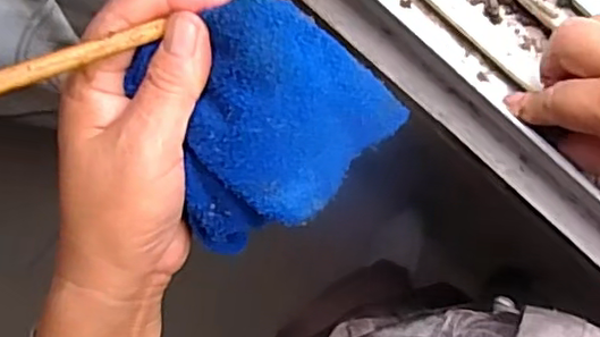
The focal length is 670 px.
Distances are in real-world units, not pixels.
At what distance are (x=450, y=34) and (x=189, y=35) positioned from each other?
160mm

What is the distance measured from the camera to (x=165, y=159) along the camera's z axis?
0.857ft

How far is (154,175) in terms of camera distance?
0.26 m

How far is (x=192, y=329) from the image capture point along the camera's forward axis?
121.5 cm

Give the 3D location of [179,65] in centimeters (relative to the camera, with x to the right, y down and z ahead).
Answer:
(-4.4, -3.7, 25.9)

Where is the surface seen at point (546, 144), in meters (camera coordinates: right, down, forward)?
(0.124, -0.011, 0.331)

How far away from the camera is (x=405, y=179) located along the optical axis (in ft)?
4.04

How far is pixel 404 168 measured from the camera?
1.23 meters

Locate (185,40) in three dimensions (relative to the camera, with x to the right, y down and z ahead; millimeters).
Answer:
(-41, -46, 258)

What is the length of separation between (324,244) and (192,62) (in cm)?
103.2

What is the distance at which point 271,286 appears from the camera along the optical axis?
1264mm

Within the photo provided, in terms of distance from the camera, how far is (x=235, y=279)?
1.24 meters

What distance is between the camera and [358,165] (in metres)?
1.27

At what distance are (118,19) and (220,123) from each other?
5.2 cm

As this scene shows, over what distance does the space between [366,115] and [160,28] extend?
96mm

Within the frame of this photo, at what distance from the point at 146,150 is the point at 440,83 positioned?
19.8 cm

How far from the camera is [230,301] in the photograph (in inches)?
48.86
